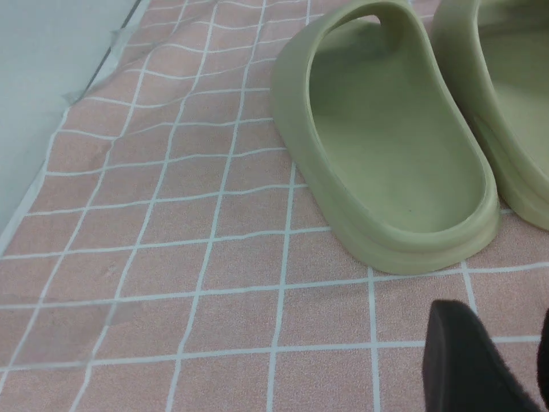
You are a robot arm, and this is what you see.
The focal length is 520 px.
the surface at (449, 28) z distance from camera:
32 cm
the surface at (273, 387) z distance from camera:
24 cm
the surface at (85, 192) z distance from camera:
39 cm
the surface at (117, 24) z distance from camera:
62 cm
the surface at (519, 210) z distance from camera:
26 cm
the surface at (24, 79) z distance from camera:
57 cm
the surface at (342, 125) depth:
34 cm
